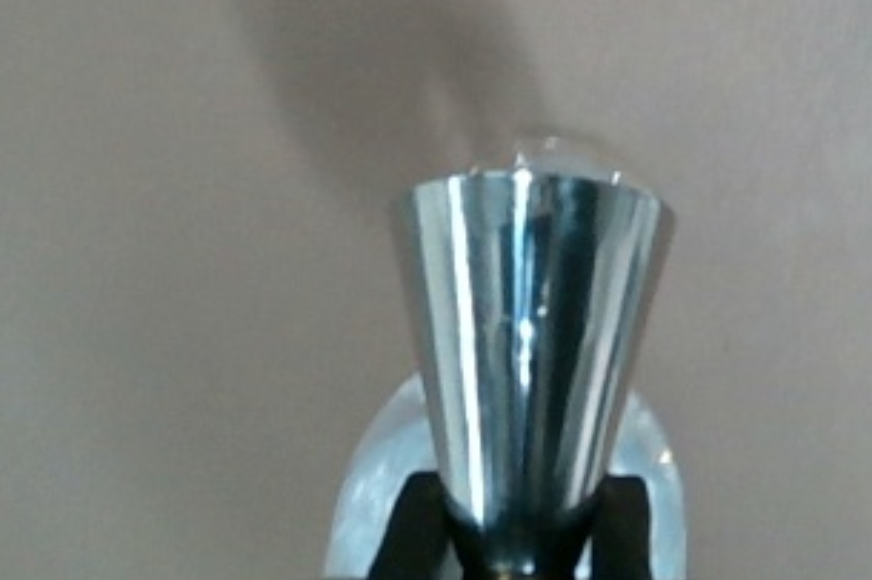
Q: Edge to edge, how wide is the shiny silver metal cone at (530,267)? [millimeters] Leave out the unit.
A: 28
